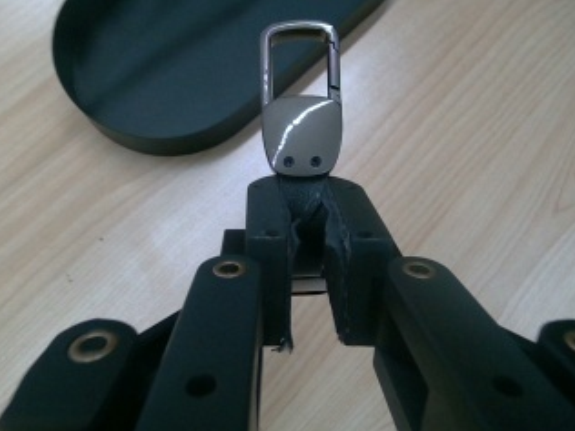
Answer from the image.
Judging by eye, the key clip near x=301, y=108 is 11.9 centimeters from the camera.
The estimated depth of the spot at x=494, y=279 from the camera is 26.4 centimeters.
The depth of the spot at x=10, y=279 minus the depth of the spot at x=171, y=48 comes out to -4.6 centimeters.
